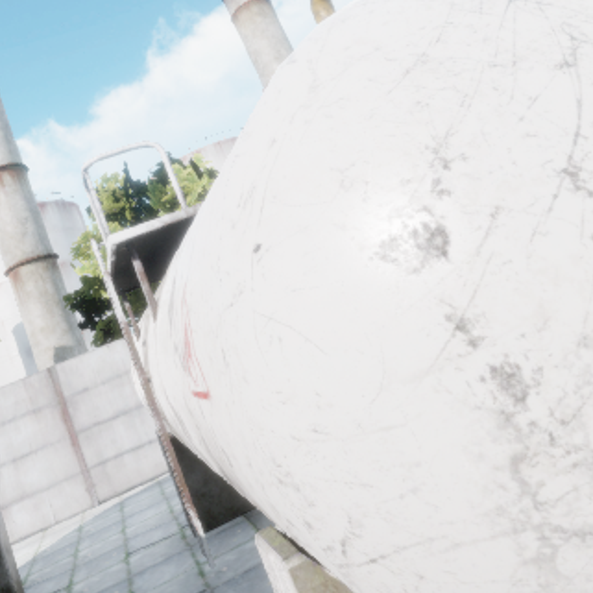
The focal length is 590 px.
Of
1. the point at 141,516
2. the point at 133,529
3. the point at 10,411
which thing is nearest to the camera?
the point at 133,529

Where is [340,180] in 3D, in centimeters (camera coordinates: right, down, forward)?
(14, -41, 204)

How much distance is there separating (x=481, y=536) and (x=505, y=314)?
658 millimetres

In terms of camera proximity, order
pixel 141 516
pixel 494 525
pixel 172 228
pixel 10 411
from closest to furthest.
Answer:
pixel 494 525 → pixel 172 228 → pixel 141 516 → pixel 10 411

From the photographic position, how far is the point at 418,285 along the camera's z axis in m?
1.90

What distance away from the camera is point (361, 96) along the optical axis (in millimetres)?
2107

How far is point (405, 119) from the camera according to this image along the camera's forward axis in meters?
2.00

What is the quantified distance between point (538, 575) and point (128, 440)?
610 inches

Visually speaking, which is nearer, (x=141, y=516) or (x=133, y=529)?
(x=133, y=529)

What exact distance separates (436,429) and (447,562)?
43cm

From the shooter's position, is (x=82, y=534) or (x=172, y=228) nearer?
(x=172, y=228)

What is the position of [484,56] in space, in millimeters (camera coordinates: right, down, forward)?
(620, -816, 2011)

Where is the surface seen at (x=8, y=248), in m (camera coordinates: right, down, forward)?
(-30.29, -4.95, 58.01)

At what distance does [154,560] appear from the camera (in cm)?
1001

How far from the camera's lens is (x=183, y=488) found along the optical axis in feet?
22.1

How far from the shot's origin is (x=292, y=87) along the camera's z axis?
234 cm

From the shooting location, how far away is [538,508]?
6.29 ft

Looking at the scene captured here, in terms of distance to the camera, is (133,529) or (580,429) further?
(133,529)

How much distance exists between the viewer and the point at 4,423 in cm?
1549

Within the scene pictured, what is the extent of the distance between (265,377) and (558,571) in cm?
98

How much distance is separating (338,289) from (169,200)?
1890cm

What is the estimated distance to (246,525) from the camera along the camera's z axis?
10.0m

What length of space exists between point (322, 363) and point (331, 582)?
1.66m
